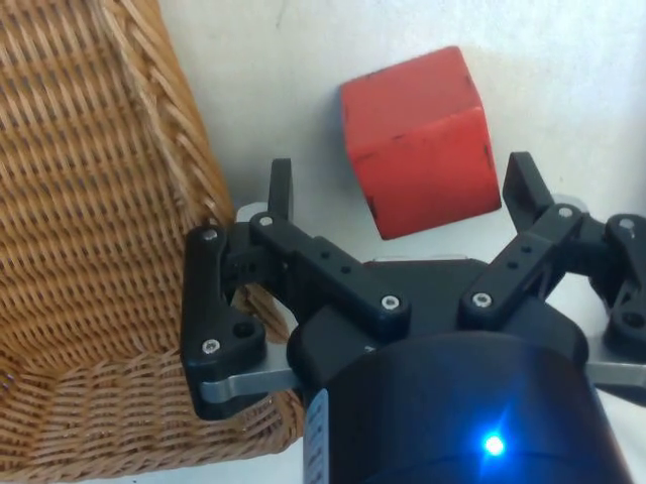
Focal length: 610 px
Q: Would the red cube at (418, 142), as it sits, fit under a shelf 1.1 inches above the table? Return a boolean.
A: False
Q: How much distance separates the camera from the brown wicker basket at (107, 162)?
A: 10 inches
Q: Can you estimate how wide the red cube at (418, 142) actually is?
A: 2 inches
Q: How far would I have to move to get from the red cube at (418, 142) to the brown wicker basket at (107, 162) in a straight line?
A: 5 inches
